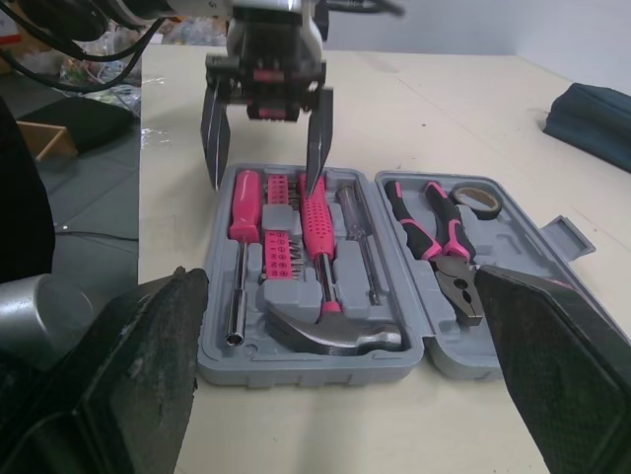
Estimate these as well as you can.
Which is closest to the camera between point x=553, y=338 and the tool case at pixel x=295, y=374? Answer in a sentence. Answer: Point x=553, y=338 sits closer.
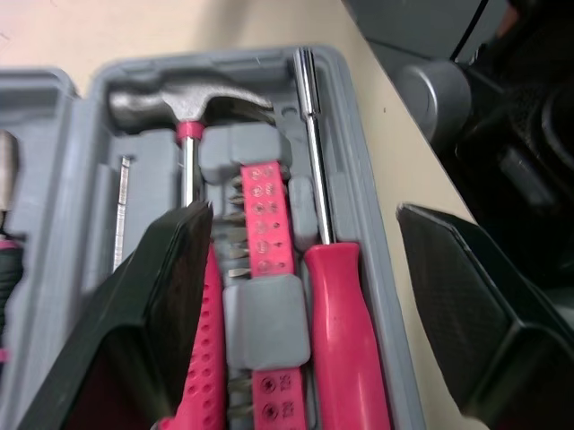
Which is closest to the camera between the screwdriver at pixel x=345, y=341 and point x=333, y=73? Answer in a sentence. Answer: The screwdriver at pixel x=345, y=341 sits closer.
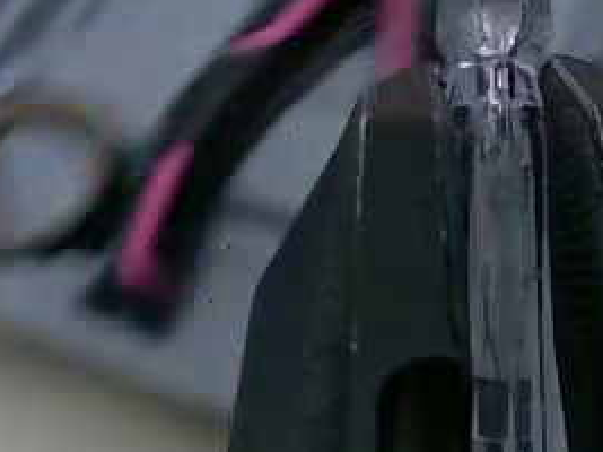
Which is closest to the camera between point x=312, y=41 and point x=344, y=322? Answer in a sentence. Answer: Point x=344, y=322 sits closer.
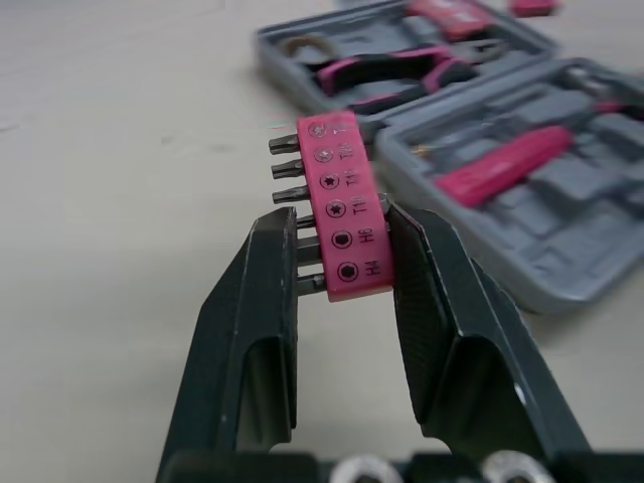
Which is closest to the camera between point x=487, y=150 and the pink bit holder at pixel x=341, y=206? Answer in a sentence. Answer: The pink bit holder at pixel x=341, y=206 sits closer.
